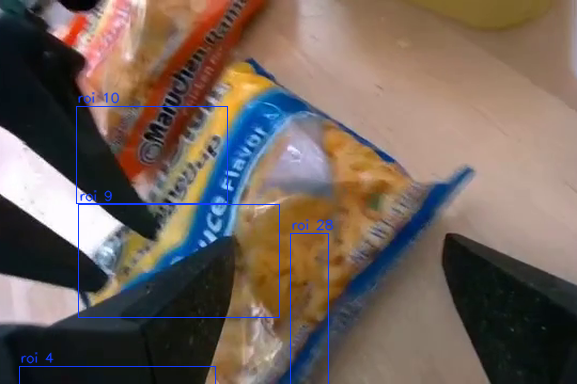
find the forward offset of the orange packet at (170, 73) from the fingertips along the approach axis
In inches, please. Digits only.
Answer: 3.3
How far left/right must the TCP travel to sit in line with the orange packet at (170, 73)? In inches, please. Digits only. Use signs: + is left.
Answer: +3.1
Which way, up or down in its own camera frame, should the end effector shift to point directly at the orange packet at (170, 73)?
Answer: up
